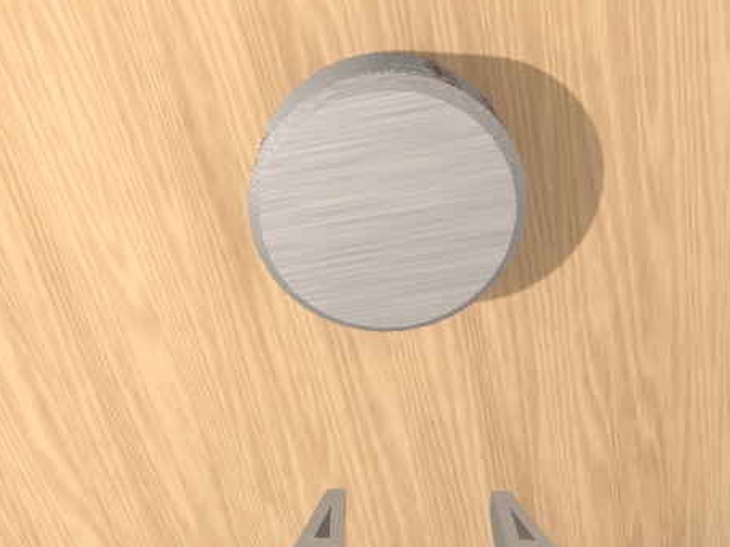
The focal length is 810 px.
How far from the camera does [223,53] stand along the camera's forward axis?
0.837ft

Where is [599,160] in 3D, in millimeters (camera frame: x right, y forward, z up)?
(79, 273, 38)

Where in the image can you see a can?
[386,194]

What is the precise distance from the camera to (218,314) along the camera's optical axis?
11.73 inches

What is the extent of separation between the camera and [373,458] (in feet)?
1.080

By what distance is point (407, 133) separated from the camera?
23.2 cm

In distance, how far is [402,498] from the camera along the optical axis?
33.9 cm

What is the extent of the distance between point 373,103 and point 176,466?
182 mm

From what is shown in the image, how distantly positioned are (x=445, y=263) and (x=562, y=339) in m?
0.078

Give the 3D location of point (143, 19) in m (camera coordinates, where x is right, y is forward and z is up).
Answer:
(-0.069, 0.250, 0.079)

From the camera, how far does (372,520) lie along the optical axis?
345 millimetres

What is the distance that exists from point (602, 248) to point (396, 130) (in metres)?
0.099

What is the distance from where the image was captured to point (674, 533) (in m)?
0.349

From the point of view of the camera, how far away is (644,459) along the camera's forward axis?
1.086ft
